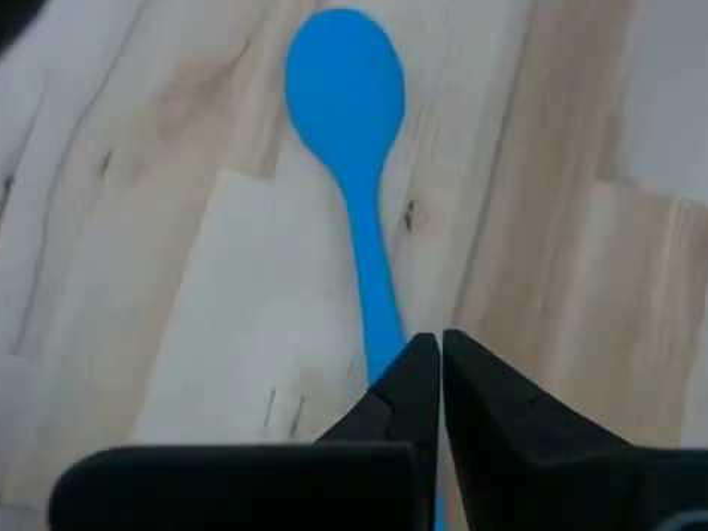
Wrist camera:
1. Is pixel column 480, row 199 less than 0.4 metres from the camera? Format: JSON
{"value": true}
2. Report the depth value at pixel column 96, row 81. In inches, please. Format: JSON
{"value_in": 7.9}
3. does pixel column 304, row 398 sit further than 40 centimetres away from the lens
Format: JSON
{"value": false}
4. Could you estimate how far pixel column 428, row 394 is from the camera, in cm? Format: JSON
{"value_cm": 7.3}
